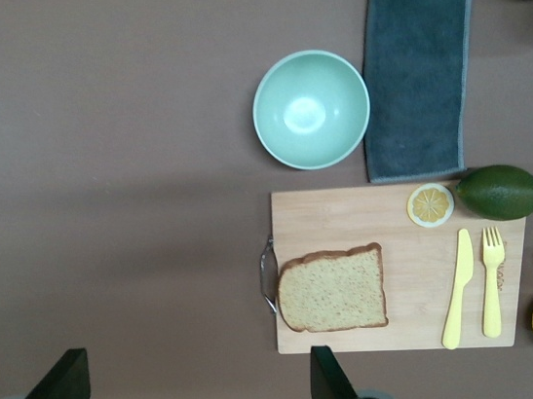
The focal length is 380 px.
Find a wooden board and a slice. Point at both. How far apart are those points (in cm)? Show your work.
Wooden board: at (343, 218), depth ≈ 50.1 cm
Slice: at (330, 291), depth ≈ 51.2 cm
Difference in the image plane ≈ 10.0 cm
Depth difference = 51.2 - 50.1 = 1.1 cm
Straight-line distance = √(difference in the image plane² + depth difference²) = √(10.0² + 1.1²) = 10.1 cm
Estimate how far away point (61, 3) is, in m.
0.47
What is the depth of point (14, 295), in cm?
56.0
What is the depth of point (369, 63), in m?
0.46
